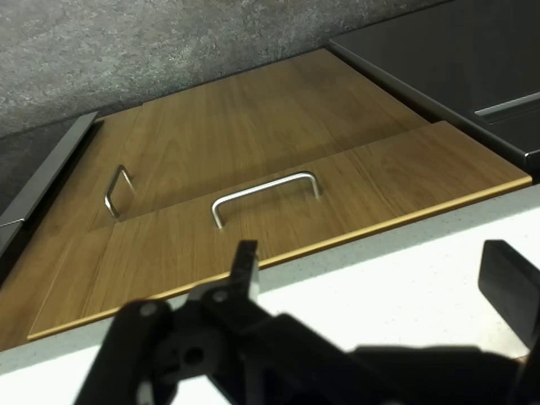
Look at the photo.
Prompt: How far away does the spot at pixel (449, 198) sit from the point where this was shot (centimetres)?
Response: 35.4

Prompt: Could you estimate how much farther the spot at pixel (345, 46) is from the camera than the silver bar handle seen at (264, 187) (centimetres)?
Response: 44.1

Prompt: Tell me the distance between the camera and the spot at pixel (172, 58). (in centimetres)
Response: 104.5

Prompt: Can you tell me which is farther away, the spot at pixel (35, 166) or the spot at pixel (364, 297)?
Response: spot at pixel (35, 166)

